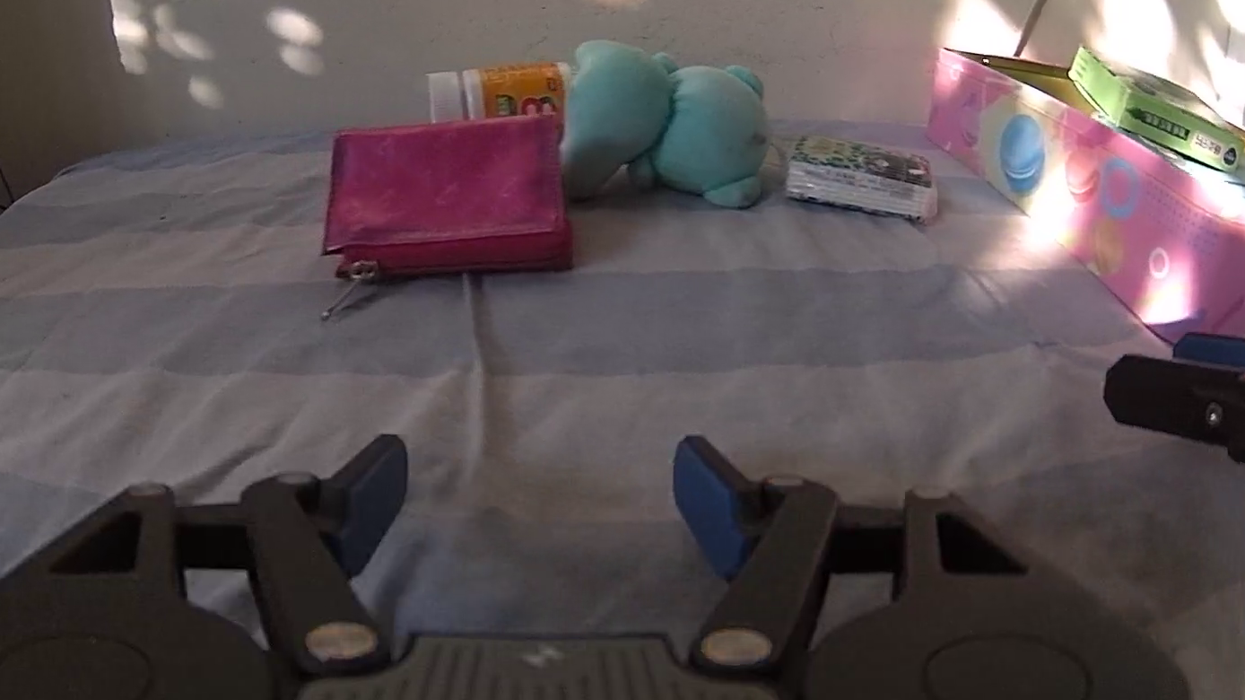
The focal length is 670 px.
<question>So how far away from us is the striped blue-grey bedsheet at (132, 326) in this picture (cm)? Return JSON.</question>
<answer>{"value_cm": 25.2}</answer>
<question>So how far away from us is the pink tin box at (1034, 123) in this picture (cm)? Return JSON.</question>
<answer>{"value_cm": 29.9}</answer>
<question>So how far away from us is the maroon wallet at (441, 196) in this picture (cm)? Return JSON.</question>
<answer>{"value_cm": 27.3}</answer>
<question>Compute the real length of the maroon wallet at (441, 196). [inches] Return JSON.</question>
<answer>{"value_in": 3.9}</answer>
